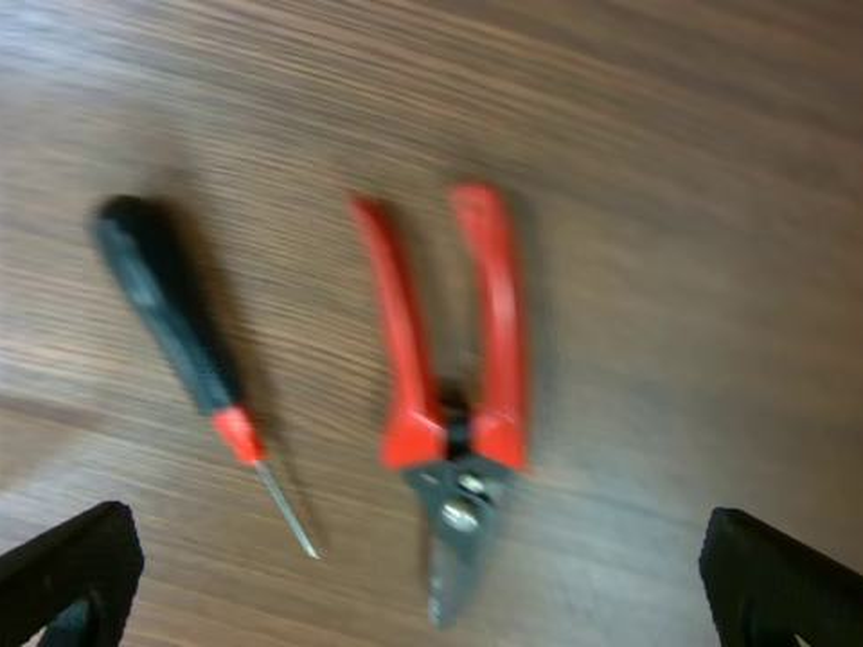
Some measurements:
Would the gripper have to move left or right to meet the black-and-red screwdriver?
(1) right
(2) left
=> 2
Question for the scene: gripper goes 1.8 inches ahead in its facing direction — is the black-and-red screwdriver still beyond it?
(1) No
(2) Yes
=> 2
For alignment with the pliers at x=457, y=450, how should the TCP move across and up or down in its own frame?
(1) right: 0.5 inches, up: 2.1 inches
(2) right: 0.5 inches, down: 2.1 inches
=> 2
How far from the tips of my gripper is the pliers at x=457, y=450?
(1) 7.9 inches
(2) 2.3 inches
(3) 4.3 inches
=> 3
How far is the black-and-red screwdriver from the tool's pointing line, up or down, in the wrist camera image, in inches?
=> up: 0.6 inches
